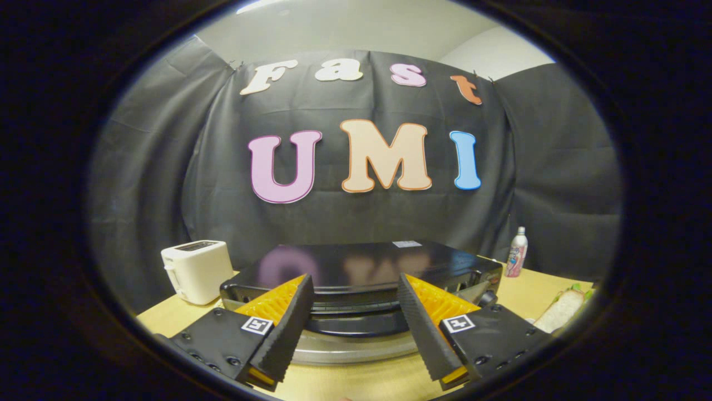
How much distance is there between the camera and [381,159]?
66.1cm

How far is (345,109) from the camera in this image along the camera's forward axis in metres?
0.637

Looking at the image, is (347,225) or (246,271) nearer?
(246,271)

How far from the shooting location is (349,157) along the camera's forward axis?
64.7cm

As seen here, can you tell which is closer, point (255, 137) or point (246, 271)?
point (246, 271)

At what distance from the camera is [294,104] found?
0.612m

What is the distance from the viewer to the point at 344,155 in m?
0.645

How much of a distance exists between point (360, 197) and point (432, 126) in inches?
19.19

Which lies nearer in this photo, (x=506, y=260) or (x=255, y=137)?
(x=255, y=137)

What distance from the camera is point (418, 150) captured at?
0.678 metres

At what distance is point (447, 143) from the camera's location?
27.42 inches

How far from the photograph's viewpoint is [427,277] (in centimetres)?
18.0

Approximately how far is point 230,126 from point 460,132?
1.069m

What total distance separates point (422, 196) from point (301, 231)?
48.5 cm

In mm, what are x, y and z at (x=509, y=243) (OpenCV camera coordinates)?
(866, 236, 771)

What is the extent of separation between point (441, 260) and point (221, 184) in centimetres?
80.0

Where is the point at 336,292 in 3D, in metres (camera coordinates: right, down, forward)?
(-0.022, 0.089, 0.152)

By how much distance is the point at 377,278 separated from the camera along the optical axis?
0.606 ft

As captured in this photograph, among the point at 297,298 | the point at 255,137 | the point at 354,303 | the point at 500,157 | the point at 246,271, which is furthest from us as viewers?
the point at 500,157

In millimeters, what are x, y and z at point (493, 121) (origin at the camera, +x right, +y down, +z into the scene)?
(793, -593, 739)

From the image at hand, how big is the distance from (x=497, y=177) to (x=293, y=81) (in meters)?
1.138

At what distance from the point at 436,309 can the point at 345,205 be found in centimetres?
58.0

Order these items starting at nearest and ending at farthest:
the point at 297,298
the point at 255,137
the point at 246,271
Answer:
1. the point at 297,298
2. the point at 246,271
3. the point at 255,137
